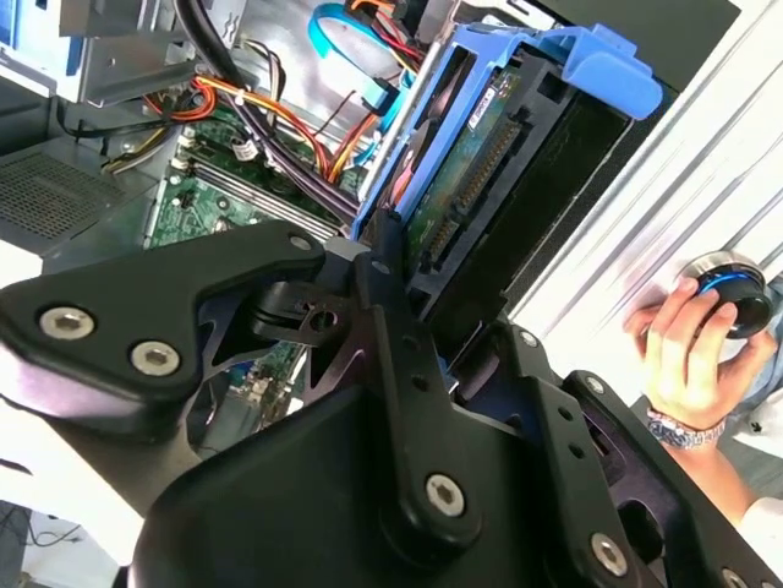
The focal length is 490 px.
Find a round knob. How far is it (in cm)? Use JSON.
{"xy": [724, 272], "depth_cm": 41.3}
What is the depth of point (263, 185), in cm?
37.8
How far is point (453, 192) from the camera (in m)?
0.117
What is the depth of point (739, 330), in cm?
41.0
